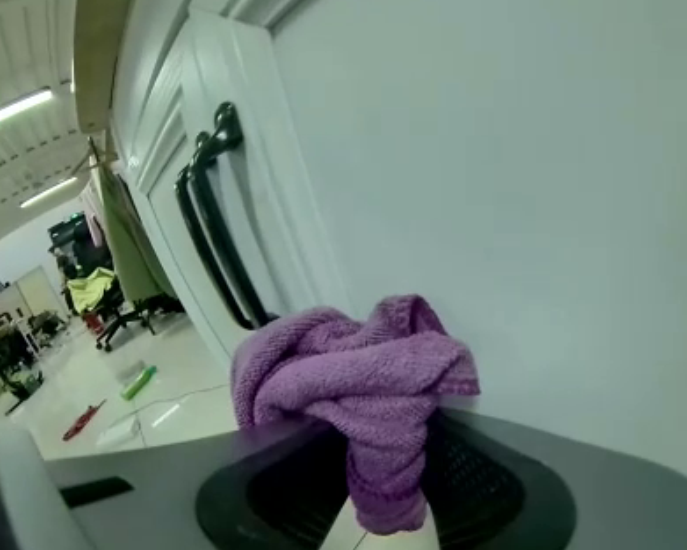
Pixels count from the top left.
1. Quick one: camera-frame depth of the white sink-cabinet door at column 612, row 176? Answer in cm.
3.3 cm.
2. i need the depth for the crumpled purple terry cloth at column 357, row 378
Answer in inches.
3.2 in.
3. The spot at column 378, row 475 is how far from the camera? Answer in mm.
83 mm.
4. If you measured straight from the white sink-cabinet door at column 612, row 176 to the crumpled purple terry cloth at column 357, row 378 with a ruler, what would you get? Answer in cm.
8.5 cm.
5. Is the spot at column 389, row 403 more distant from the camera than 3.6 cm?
Yes.
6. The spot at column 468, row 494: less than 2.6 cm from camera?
No.
